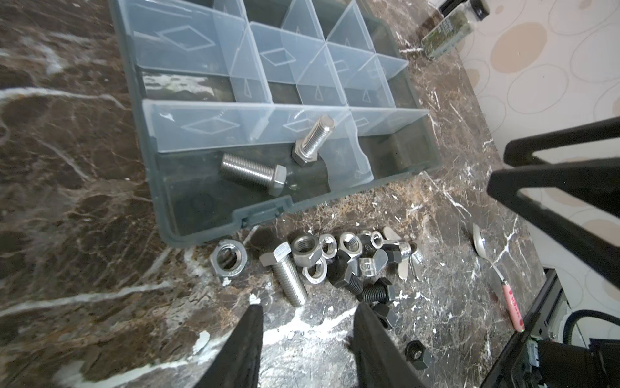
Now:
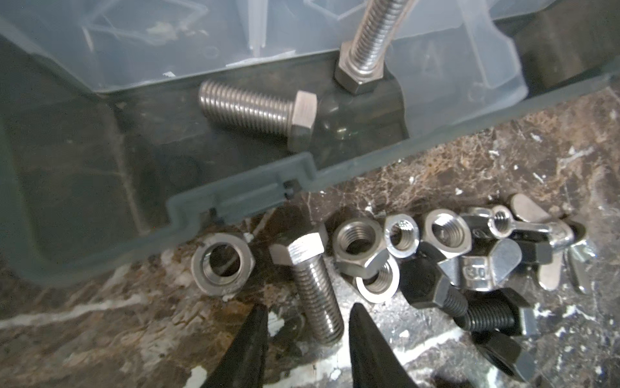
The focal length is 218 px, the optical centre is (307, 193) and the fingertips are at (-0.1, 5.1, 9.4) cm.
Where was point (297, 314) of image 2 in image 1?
[268, 295]
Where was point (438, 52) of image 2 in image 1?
[342, 152]
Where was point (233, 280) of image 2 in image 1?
[233, 271]
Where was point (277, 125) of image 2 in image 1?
[264, 180]
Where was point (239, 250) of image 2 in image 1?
[238, 251]
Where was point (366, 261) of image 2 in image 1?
[311, 255]
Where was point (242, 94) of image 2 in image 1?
[246, 163]
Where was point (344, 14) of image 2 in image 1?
[299, 130]
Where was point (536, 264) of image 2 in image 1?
[395, 263]
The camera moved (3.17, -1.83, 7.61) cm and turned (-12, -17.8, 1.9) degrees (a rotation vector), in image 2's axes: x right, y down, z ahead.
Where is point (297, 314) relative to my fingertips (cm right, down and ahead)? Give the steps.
Match in image 1: (268, 295)
Lens distortion: small
With the camera's turn undone = (268, 295) rotated by (12, 17.8, -1.9) degrees = (339, 243)
Shift in y = 243 - 314 = -71 px
Pixels from centre = 243 - 193 = 50 px
Depth = (focal length × move down - pixels from centre × move ahead) / shift = (218 × (-1.83) - 50 × 7.61) / (-71) = (-398.94 - 380.5) / (-71) = -779.44 / (-71) = 11.0 cm
Right of the camera ≈ -0.5 cm
Down from the camera ≈ 5.7 cm
From the fingertips = (right, down, depth) - fingertips = (-0.5, 5.7, 11.0) - (-0.1, 5.1, 9.4) = (-0.4, 0.6, 1.6) cm
Would closing now pinch that exact spot? maybe
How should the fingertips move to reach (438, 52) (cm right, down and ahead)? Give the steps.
Match in image 1: (342, 152)
Lens distortion: small
With the camera's turn undone = (342, 152) rotated by (12, 17.8, -1.9) degrees = (421, 91)
Shift in y = 91 - 52 = 39 px
Pixels from centre = 91 - 193 = -102 px
Depth = (focal length × move down - pixels from centre × move ahead) / shift = (218 × (-1.83) - (-102) × 7.61) / 39 = (-398.94 - (-776.22)) / 39 = 377.28 / 39 = 9.7 cm
Right of the camera ≈ 5.8 cm
Down from the camera ≈ -5.9 cm
From the fingertips = (right, down, depth) - fingertips = (5.8, -5.9, 9.7) - (-0.1, 5.1, 9.4) = (5.9, -11.0, 0.3) cm
Would closing now pinch that exact spot? no
